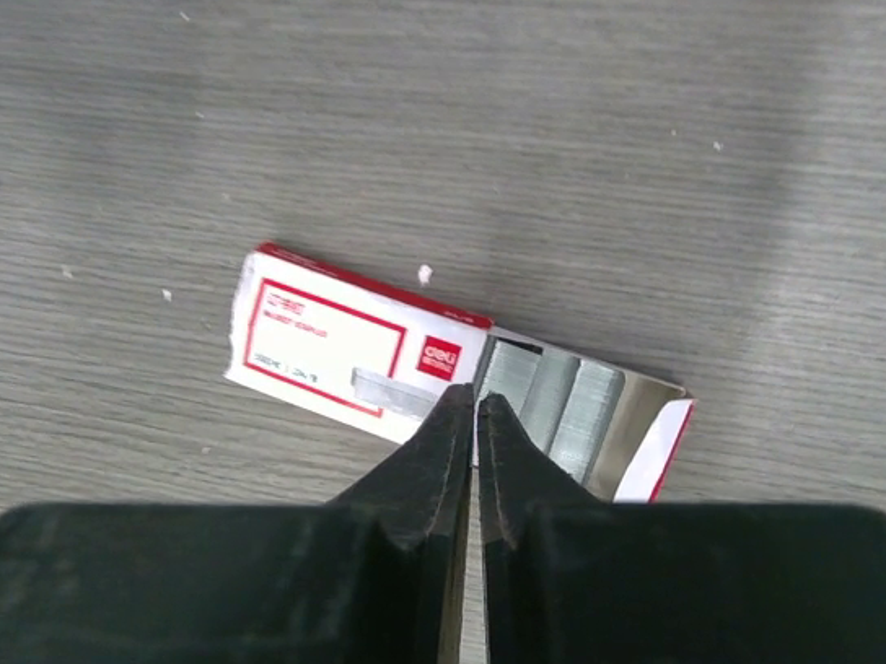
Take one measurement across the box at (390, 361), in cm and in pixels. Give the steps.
Physical size ≈ 12.3 cm
Edges: (234, 307), (672, 460)
Size in the image = √((672 - 234)² + (460 - 307)²) = 464 px
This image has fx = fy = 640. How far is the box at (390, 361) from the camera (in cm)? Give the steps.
Depth = focal length · physical size / size in the image = 640 · 12.3 / 464 = 17.0 cm
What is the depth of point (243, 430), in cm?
19.6
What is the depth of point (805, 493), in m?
0.170
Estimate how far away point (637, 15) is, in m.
0.154
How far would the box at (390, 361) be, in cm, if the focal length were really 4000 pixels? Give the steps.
Depth = focal length · physical size / size in the image = 4000 · 12.3 / 464 = 106.0 cm
